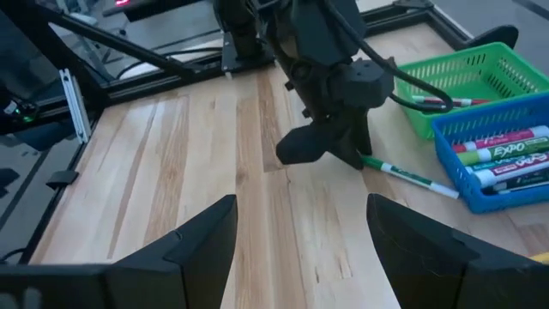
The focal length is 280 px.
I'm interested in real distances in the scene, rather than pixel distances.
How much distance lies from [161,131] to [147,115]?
0.078m

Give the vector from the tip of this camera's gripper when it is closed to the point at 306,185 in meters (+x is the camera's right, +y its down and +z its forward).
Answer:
(0.031, 0.021, 0.269)

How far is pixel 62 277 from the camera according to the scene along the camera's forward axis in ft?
0.117

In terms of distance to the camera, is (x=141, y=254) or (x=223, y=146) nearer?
(x=141, y=254)

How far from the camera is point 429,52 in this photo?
19.45 inches

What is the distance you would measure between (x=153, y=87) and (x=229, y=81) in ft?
0.578

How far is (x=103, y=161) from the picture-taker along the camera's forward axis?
514 millimetres

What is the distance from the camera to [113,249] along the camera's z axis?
38.5 centimetres

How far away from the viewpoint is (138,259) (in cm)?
6.0

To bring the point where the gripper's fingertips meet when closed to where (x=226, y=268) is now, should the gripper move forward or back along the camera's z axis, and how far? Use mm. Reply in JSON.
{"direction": "back", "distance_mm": 20}

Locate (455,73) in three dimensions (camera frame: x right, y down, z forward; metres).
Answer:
(0.266, -0.122, 0.409)

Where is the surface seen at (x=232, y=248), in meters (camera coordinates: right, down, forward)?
(-0.015, 0.032, 0.097)

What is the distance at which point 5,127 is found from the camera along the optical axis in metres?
0.653

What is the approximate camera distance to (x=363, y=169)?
0.373 metres

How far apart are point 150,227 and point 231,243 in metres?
0.348

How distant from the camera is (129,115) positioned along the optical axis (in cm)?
59.5

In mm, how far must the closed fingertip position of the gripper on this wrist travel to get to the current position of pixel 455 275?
57

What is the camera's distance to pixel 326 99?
1.037 feet

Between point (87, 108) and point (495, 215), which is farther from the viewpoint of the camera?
point (87, 108)

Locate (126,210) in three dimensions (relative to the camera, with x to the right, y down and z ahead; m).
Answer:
(-0.228, 0.083, 0.424)

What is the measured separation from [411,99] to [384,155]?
0.080 m

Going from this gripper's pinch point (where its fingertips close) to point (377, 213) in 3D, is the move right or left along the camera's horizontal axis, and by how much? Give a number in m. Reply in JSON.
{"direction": "right", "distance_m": 0.024}

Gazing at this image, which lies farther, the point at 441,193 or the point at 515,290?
the point at 441,193

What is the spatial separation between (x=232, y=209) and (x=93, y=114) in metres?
0.669

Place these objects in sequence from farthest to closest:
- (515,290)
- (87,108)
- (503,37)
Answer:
(87,108)
(503,37)
(515,290)

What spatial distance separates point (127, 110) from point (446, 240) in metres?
0.667

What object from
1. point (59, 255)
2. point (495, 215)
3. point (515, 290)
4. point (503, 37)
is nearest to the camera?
point (515, 290)
